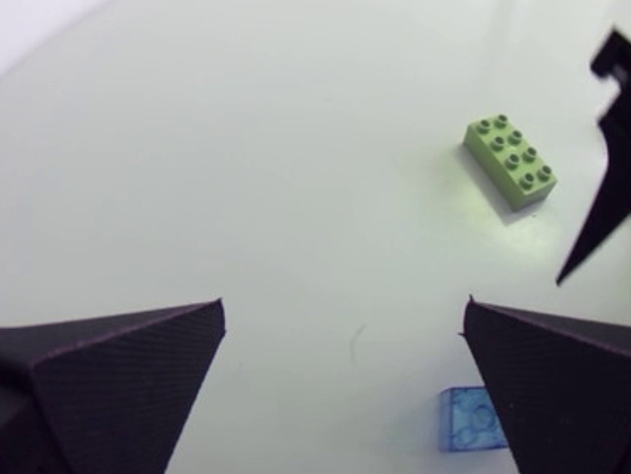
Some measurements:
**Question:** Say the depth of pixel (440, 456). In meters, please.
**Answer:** Approximately 0.157 m.

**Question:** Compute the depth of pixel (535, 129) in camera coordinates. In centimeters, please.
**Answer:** 24.8 cm, roughly.

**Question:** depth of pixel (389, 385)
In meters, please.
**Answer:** Looks like 0.177 m.

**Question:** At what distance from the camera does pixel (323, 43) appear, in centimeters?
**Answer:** Maybe 31.2 cm.

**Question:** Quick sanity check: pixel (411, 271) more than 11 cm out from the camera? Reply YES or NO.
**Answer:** YES

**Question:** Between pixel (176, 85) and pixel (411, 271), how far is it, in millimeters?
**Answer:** That's roughly 248 mm.

